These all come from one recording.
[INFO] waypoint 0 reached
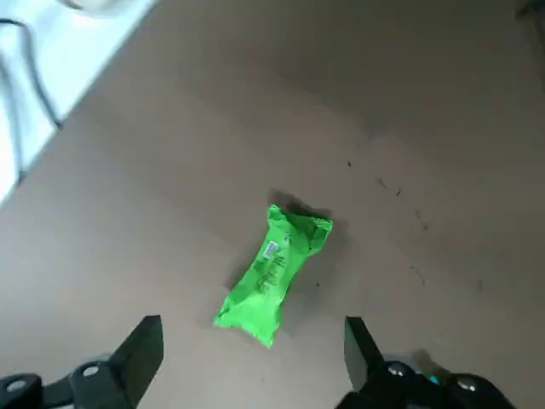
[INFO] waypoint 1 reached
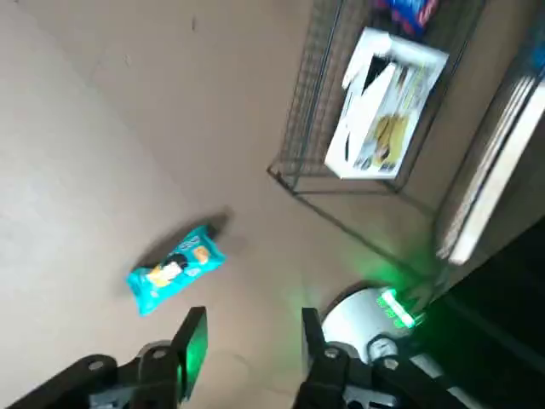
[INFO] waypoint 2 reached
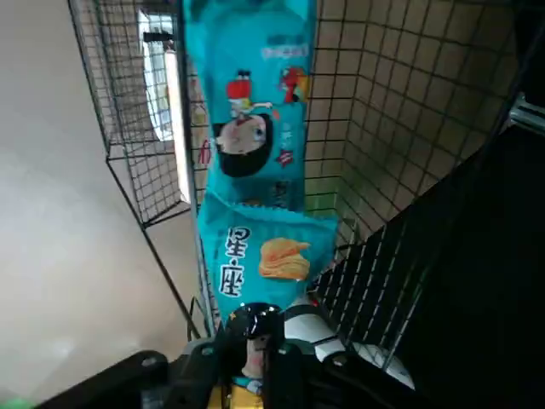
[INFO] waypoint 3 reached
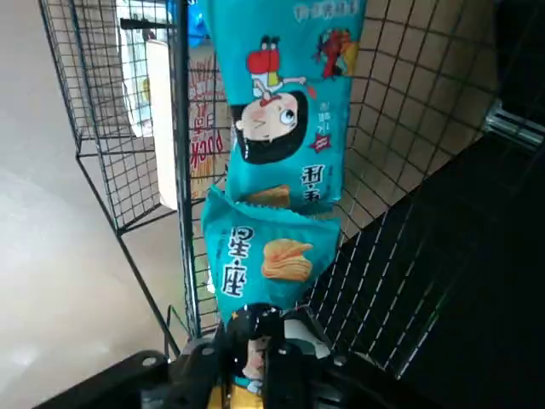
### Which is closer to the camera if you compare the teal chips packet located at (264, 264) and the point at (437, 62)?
teal chips packet located at (264, 264)

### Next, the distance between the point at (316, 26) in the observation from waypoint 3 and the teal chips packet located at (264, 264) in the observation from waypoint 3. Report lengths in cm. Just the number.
8.7

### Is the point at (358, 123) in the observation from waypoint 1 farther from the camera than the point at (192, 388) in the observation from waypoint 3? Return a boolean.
true

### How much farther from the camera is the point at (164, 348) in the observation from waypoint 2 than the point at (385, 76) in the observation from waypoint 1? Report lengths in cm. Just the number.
47.5

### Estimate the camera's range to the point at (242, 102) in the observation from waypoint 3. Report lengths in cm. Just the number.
11.1

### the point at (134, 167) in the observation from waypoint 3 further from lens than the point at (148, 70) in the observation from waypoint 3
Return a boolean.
true

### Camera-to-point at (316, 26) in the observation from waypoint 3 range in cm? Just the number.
10.6

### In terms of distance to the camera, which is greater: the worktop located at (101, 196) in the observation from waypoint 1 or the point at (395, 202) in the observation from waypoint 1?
point at (395, 202) in the observation from waypoint 1

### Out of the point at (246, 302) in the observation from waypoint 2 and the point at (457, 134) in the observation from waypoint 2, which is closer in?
point at (246, 302) in the observation from waypoint 2

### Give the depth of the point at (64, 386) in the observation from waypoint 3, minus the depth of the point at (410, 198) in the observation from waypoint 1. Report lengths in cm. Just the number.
19.2

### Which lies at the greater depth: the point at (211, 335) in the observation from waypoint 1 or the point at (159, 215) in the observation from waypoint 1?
point at (211, 335) in the observation from waypoint 1

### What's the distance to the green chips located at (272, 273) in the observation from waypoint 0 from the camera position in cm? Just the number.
28.7

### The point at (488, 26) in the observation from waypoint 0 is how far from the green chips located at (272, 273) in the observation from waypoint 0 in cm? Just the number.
33.6

